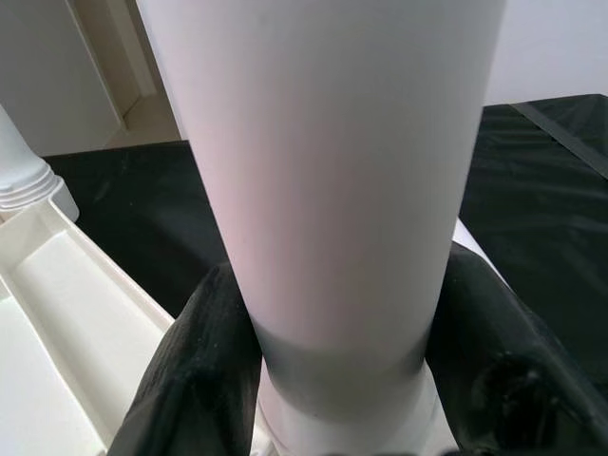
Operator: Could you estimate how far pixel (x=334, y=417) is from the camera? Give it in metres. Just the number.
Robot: 0.075
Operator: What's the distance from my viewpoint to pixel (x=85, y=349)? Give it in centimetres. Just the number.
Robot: 25.2
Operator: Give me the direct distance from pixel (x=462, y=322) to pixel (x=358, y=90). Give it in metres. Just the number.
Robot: 0.042
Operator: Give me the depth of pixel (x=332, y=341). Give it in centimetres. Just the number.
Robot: 6.0
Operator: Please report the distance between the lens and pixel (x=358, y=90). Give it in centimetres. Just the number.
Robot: 4.5
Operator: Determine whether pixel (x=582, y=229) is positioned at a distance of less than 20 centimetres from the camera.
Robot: no
